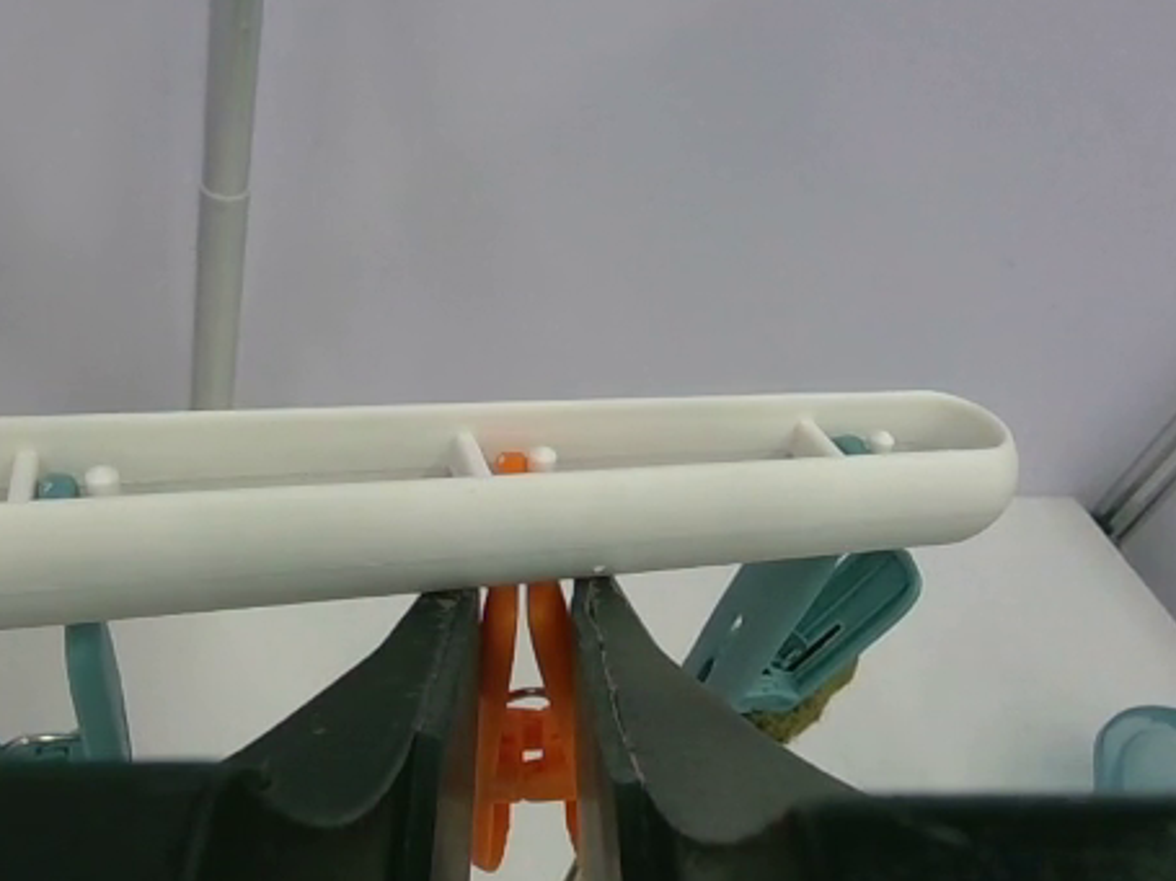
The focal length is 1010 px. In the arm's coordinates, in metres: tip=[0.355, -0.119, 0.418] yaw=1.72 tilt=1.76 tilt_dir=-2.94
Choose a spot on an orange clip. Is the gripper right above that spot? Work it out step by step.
Orange clip: at (523, 745)
Going straight down, the gripper lands at: (523, 593)
Gap right in the image ≈ 0.004 m
Gap up in the image ≈ -0.017 m
Image right, in the arm's axes = (cos(yaw), sin(yaw)) = (cos(1.72), sin(1.72)) = (-0.149, 0.989)
Image up, in the arm's axes = (-sin(yaw), cos(yaw)) = (-0.989, -0.149)
Move = gap right · image right + gap up · image up = 0.004 · (-0.149, 0.989) + (-0.017) · (-0.989, -0.149) = (0.016, 0.006) m
Target = tip + move = (0.355, -0.119) + (0.016, 0.006) = (0.371, -0.113) m
Distance to move = √(0.016² + 0.006²) = 0.017 m
Lined up (within 0.02 m)? 0.017 < 0.02, so yes
